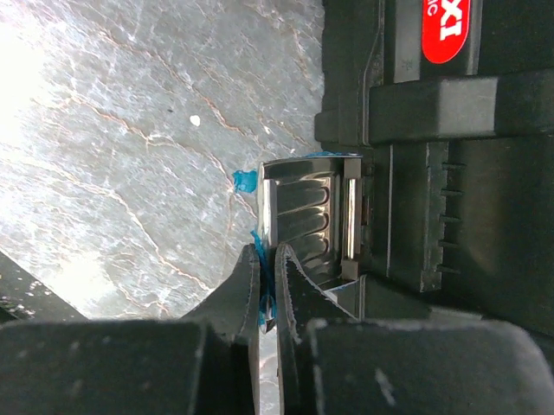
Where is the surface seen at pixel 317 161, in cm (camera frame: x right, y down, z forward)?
(1.7, -2.0, 16.0)

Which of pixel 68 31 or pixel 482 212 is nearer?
pixel 482 212

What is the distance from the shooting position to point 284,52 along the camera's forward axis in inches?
11.26

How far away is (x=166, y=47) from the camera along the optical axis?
0.830 ft

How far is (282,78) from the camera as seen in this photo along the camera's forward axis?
0.288 m

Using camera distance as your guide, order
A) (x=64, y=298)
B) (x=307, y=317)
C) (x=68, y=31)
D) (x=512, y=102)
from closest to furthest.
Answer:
(x=307, y=317)
(x=512, y=102)
(x=68, y=31)
(x=64, y=298)

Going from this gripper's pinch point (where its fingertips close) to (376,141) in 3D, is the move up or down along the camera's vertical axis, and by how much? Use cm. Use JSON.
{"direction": "up", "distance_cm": 5.2}

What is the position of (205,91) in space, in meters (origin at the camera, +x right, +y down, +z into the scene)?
(-0.051, -0.083, 0.267)

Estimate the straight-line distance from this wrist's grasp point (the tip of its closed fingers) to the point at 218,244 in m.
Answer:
0.143

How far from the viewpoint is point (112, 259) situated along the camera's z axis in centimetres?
25.8

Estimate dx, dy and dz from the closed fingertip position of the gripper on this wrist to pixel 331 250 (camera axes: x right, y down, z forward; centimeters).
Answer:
(2.9, 0.3, 2.9)

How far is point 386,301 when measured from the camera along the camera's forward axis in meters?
0.194

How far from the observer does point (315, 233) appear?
6.60 inches

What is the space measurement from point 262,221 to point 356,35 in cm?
13.3

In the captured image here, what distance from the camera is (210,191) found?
27.8cm

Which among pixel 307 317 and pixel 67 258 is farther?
pixel 67 258

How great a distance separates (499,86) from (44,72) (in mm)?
248

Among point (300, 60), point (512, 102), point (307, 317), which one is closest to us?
point (307, 317)

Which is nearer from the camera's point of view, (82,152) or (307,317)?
(307,317)

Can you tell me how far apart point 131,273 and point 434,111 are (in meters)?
0.219

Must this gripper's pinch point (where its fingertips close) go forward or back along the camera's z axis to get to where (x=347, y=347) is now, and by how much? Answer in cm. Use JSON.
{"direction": "back", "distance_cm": 11.7}

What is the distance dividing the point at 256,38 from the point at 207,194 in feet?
0.399

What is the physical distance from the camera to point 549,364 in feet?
0.472

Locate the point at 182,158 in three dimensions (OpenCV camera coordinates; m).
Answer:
(-0.068, -0.035, 0.267)

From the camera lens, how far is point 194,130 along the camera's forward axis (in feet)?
0.878

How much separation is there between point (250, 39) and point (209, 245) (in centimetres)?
15.6

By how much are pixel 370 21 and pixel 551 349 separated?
0.171 m
